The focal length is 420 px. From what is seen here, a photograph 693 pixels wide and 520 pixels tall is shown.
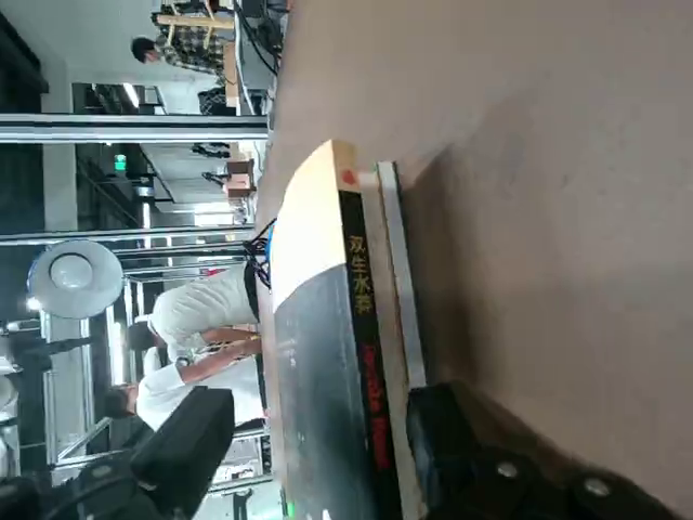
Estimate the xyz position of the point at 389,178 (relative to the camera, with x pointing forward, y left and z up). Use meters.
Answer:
(0.214, -0.020, 0.044)

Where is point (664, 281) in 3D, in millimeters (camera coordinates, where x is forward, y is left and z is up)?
(84, -64, -3)

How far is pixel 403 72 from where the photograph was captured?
20.2 centimetres

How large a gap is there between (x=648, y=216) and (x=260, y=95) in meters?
0.991

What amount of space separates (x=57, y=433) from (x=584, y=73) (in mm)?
5498

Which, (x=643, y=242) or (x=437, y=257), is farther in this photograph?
(x=437, y=257)

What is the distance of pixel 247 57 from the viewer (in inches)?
28.00

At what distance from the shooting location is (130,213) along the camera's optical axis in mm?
5735

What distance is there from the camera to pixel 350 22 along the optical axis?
279mm

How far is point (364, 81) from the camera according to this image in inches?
10.22

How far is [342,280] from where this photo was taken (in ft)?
0.497

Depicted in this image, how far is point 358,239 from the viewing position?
155mm

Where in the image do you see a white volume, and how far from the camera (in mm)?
(403,276), 204 mm

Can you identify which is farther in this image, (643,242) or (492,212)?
(492,212)

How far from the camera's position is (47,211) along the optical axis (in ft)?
16.574

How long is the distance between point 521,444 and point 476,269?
0.194 feet

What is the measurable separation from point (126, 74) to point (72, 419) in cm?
433.8

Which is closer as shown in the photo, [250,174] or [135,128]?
[135,128]
